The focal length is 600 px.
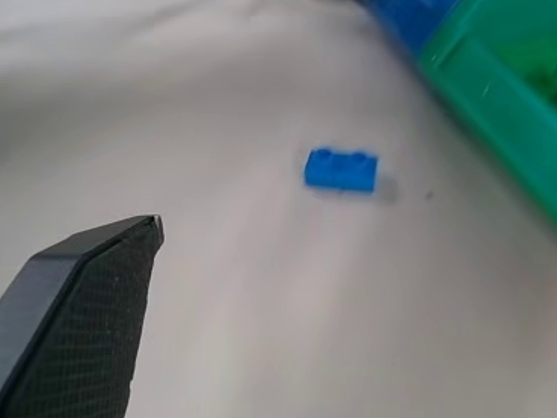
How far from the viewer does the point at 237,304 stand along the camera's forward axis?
0.752 ft

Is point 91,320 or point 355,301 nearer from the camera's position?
point 91,320

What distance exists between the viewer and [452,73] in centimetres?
26.4

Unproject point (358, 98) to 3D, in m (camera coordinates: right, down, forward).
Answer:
(0.042, -0.058, 0.309)

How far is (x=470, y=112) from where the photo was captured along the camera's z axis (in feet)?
0.826

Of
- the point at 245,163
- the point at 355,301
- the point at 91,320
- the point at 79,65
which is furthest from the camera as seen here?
the point at 79,65

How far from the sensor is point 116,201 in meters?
0.273

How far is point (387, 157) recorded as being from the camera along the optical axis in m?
0.278

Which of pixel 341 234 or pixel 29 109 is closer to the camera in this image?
pixel 341 234

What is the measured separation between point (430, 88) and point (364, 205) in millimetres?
91

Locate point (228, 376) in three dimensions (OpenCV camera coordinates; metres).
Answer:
(-0.017, 0.057, 0.209)

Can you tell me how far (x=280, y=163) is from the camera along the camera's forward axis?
0.923 feet

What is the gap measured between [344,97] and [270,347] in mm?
149

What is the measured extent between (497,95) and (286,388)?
14.5 centimetres

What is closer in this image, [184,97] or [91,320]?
[91,320]

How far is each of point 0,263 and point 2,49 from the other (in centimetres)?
17.4

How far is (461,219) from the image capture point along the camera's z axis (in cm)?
24.8

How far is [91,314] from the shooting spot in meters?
0.076

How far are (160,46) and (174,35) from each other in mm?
14

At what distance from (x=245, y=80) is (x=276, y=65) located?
21 mm

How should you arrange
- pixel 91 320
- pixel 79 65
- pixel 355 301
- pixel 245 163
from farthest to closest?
1. pixel 79 65
2. pixel 245 163
3. pixel 355 301
4. pixel 91 320

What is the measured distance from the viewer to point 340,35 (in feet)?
1.155

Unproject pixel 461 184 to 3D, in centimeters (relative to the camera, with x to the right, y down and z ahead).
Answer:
(8.1, -1.1, 26.1)
